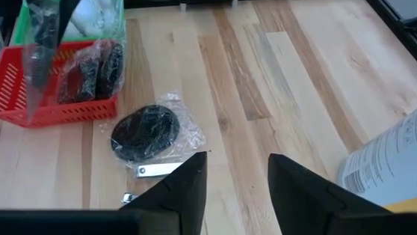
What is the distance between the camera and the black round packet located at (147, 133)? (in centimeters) Approx. 34.1 cm.
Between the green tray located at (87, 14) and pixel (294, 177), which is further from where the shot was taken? The green tray located at (87, 14).
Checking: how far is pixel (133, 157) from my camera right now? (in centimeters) Approx. 32.4 cm.
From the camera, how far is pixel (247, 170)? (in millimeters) Approx. 323 mm.
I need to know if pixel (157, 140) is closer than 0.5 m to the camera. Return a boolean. True
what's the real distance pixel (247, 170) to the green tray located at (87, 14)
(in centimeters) Approx. 33.9 cm.
